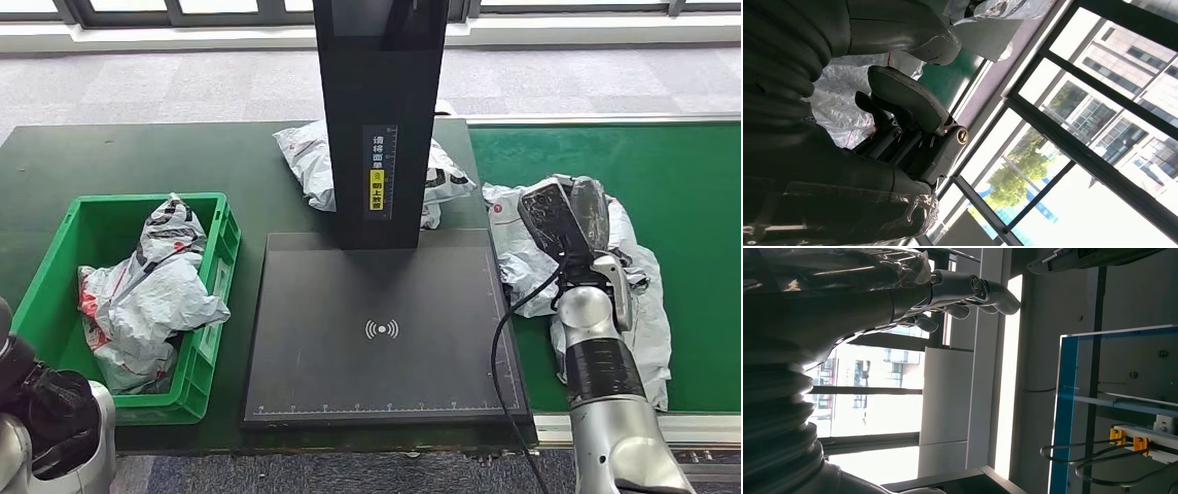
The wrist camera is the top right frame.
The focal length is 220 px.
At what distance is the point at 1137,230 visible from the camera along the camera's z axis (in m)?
2.119

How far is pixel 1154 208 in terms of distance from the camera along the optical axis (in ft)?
6.628

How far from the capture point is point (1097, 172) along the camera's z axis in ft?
7.460

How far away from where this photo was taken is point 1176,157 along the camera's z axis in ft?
6.534

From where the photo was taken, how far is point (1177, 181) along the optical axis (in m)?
1.981

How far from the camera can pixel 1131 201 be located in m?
2.100
